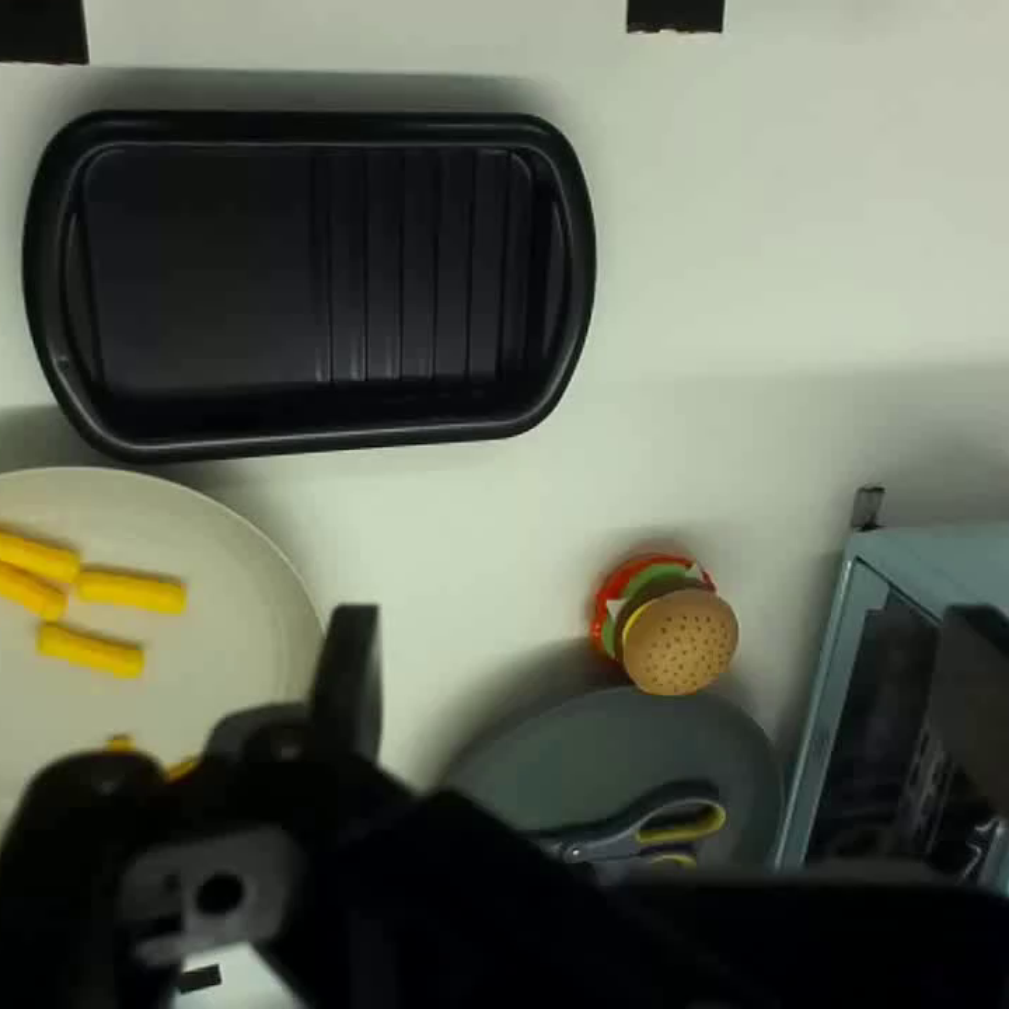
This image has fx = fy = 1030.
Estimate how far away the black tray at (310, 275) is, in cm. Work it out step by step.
True size ≈ 25.4 cm
Opposite edges: (24, 287), (593, 287)
Size in the image = 593 - 24 = 569 px
Depth = focal length * true size / size in the image = 1030 * 25.4 / 569 = 46.0 cm
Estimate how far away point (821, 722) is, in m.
0.64
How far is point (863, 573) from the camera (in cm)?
59.7
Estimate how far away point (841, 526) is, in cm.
62.3
